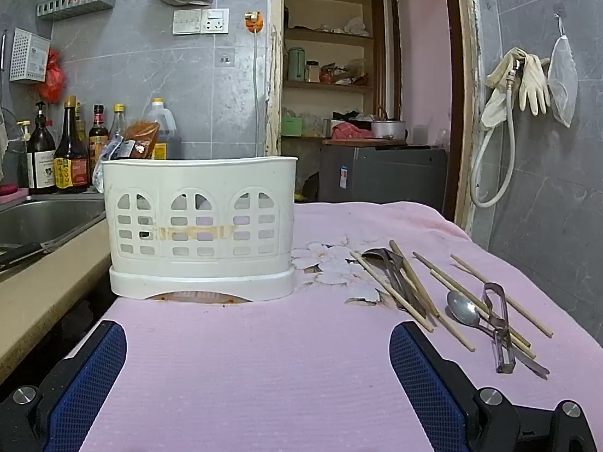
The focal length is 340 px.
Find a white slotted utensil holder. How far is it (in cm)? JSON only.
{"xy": [201, 226], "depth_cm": 28.6}
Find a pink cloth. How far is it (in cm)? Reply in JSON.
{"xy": [253, 409], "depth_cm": 17.0}
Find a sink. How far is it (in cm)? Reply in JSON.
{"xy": [40, 220], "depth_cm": 73.5}
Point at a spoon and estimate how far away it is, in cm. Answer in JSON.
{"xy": [463, 308], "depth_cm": 26.1}
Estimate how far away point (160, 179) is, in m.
0.276
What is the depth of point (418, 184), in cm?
138.7
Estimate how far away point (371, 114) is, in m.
2.181
